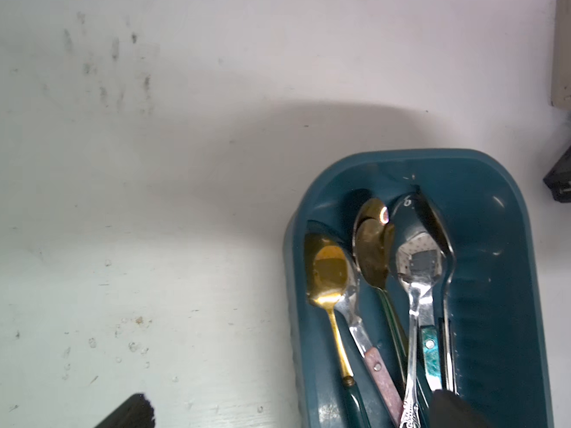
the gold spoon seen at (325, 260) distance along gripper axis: 4 inches
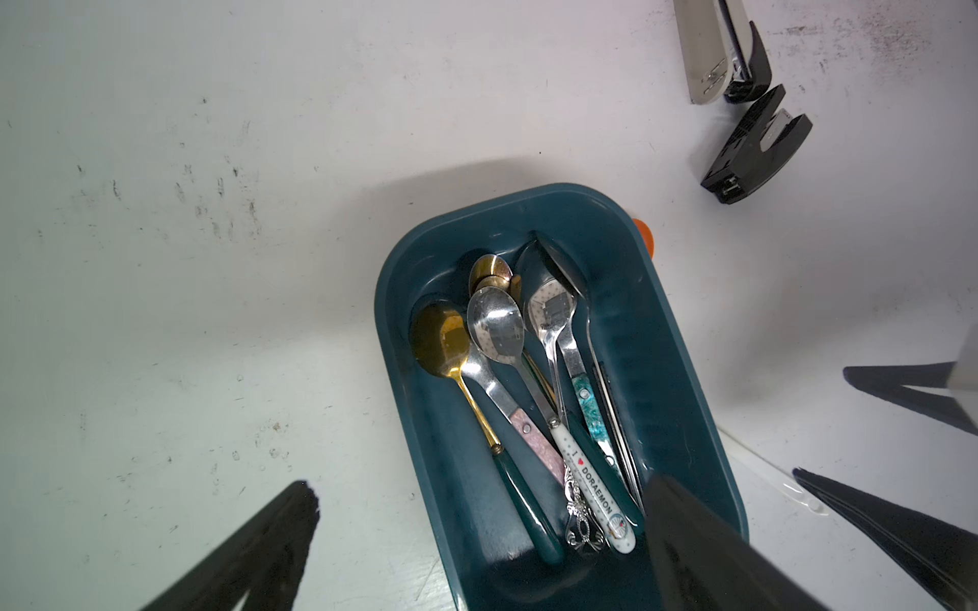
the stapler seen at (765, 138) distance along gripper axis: 10 inches
